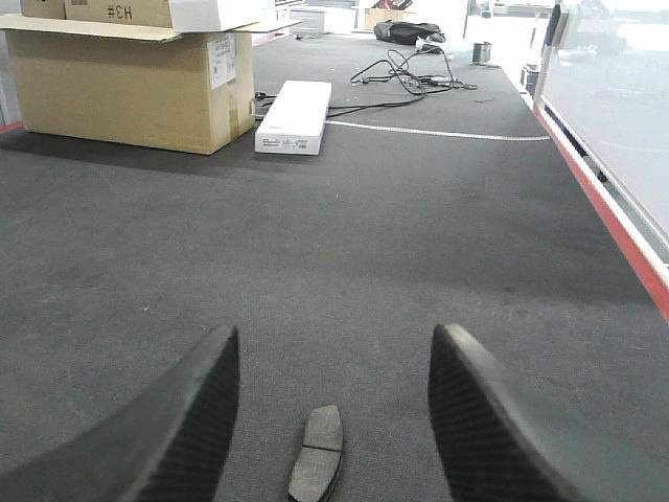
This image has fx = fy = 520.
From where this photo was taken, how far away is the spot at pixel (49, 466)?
65 mm

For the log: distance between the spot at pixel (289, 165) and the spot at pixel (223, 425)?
973 mm

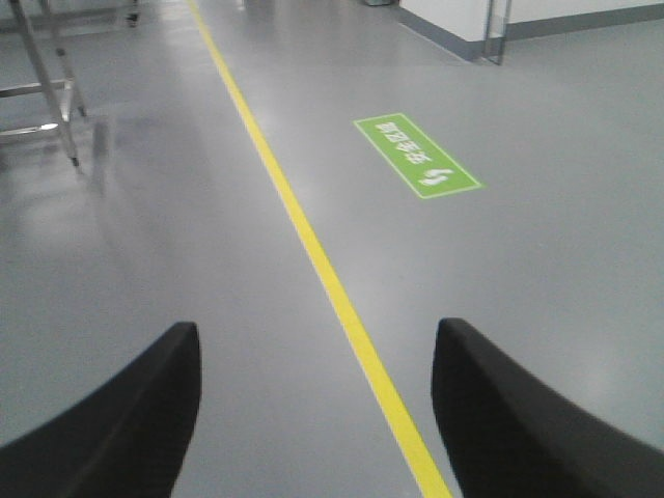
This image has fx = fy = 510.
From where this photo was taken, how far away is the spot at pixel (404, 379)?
1289 mm

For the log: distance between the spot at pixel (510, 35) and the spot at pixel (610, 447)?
3733 mm

